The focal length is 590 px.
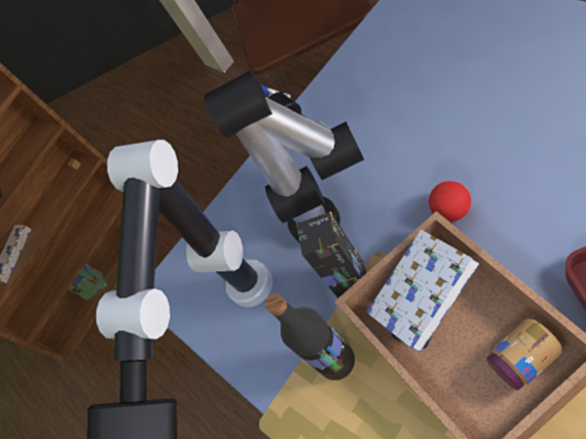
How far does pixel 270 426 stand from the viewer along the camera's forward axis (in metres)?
1.123

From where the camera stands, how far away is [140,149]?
93.7 cm

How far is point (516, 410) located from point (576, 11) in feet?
2.955

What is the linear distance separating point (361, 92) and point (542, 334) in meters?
0.749

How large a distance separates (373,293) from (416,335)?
0.558 ft

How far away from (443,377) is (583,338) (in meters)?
0.242

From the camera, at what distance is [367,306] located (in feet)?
3.823

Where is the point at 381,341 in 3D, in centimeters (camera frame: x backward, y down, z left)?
(-112.0, 23.1, -16.8)

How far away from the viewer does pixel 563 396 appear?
0.898 m

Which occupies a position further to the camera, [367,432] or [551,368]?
[367,432]

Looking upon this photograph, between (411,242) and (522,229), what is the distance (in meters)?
0.213

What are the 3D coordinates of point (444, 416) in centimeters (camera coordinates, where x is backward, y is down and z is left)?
(-94.2, 31.4, -24.2)

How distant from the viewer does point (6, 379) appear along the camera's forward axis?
7.585 feet

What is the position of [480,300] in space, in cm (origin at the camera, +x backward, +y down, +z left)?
(-108.5, 14.9, -34.5)

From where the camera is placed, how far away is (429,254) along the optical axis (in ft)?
3.447

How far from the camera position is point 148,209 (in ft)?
3.077

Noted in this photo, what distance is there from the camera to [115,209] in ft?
7.344

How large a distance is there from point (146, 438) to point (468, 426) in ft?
1.724

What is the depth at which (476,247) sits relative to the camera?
41.82 inches
